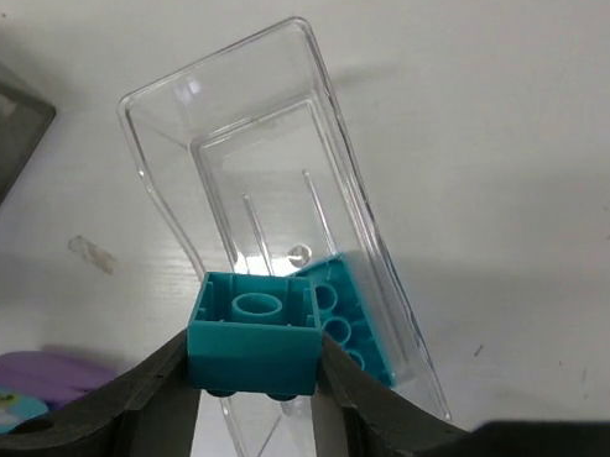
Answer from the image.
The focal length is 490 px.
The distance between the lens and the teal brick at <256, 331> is 12.4 centimeters.
